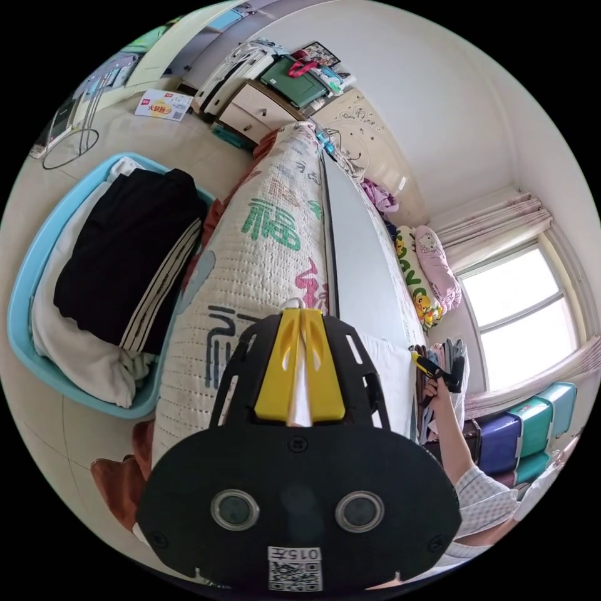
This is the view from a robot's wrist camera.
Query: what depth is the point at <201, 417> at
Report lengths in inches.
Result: 4.7 in.
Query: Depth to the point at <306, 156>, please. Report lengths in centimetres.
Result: Roughly 57.3 cm.
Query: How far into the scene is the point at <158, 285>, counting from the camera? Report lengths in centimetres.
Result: That's 28.3 cm.
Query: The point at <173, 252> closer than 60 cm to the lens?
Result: yes
